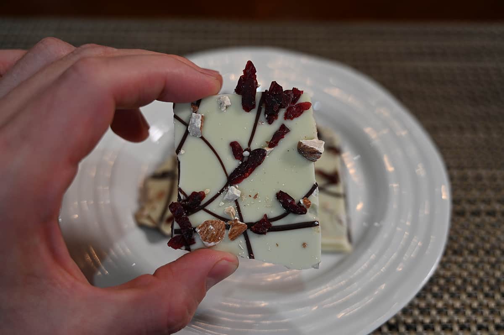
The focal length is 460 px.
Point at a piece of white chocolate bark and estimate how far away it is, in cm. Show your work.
Location: (247, 183)
Edge pixels: (206, 98), (290, 267)
Span in the image = sqrt((290 - 206)^2 + (267 - 98)^2) = 189 px
Real span ≈ 6.6 cm
Distance from the camera = focal length * real span / span in the image = 460 * 6.6 / 189 = 16.1 cm
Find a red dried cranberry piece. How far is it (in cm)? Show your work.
Location: (247, 87)
Edge pixels: (247, 111), (249, 60)
Span in the image = sqrt((249 - 247)^2 + (111 - 60)^2) = 51 px
Real span ≈ 1.8 cm
Distance from the camera = focal length * real span / span in the image = 460 * 1.8 / 51 = 16.2 cm
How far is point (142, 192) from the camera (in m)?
0.216
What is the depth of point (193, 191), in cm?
16.0
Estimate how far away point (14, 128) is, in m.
0.130
